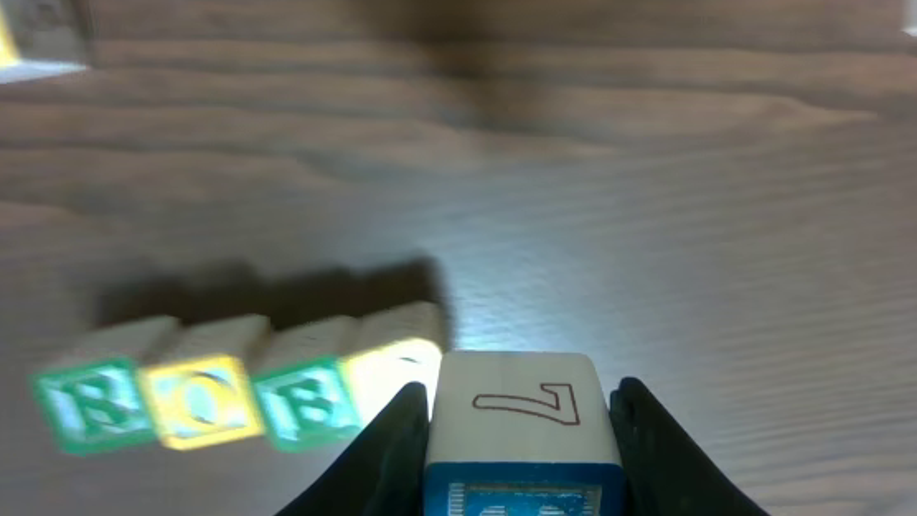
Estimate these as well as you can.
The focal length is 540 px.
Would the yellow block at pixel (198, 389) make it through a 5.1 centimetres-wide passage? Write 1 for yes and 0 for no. 1
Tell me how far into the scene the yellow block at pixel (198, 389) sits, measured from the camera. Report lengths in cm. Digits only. 16.7
